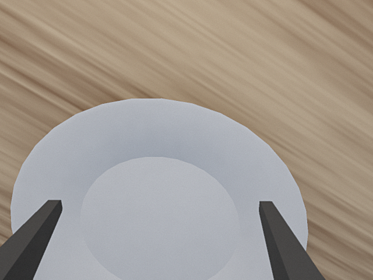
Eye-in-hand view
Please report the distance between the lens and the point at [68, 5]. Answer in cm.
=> 19.4 cm
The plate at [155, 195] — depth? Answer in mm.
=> 231 mm
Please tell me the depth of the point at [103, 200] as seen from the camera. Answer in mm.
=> 235 mm
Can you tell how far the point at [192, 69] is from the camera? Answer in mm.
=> 203 mm
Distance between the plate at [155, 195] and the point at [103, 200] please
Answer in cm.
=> 3.5 cm
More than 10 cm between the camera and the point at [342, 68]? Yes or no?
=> Yes
